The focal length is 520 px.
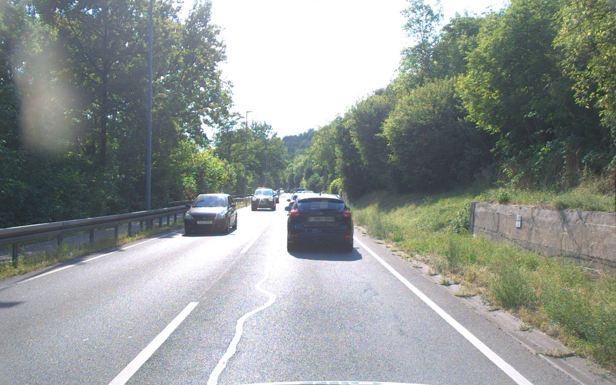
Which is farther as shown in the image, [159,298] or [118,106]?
[118,106]

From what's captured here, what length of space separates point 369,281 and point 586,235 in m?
3.79

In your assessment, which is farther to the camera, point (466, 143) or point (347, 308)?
point (466, 143)

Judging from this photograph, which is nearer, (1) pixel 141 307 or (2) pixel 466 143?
(1) pixel 141 307

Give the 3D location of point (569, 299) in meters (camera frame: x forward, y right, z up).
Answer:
(7.02, 3.48, -1.43)

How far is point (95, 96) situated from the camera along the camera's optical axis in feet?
97.5

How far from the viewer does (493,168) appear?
22.1 m

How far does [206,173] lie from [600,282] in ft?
144

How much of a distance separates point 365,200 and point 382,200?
5.76 metres

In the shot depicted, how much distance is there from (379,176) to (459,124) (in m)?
14.3

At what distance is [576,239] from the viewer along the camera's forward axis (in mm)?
9228

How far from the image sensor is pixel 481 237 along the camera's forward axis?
13.3 metres

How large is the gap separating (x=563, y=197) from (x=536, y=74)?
6.79 m

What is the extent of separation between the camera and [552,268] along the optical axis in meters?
9.17

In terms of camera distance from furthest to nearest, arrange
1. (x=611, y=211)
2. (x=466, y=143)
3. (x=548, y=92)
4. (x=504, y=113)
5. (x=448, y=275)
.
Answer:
(x=466, y=143), (x=504, y=113), (x=548, y=92), (x=448, y=275), (x=611, y=211)

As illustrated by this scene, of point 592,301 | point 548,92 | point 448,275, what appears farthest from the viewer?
point 548,92

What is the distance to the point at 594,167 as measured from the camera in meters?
13.2

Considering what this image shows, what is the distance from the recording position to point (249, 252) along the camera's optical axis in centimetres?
1318

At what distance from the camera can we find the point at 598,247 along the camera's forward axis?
848 centimetres

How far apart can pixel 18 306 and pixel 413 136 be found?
76.7ft

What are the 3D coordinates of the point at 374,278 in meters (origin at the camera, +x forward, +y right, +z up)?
(9.43, 1.13, -1.54)

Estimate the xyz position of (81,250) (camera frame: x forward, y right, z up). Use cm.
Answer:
(1308, -583, -147)

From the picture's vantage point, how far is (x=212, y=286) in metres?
8.35
